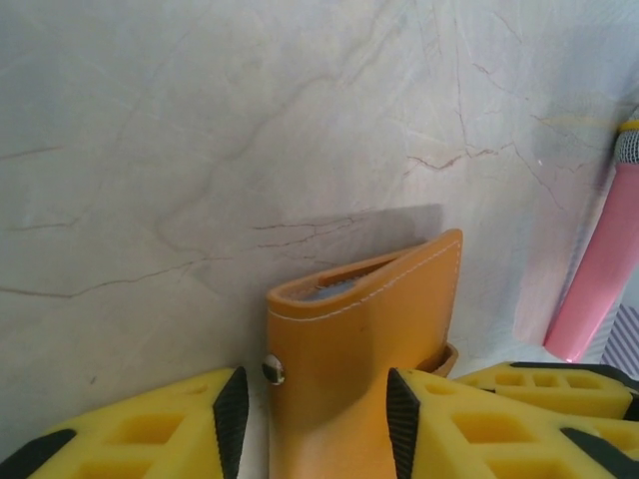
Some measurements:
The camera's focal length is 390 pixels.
**Question:** distance left right from fingers to the pink cylinder near 600,268? In centimeters, please.
**Answer:** right: 18.2

**Question:** How far do I need to slide sideways to line up with the card holder near 349,379? In centimeters, please.
**Answer:** right: 0.8

**Question:** What does the arm have to do, in the gripper's frame, to bring its fingertips to the metal snap stud near 273,369? In centimeters, please.
**Answer:** left: 1.0, up: 1.1, back: 0.5

**Question:** How far forward must the end effector still travel before its fingertips draw level with the pink cylinder near 600,268? In centimeters, please. Digits only.
**Answer:** 14.6

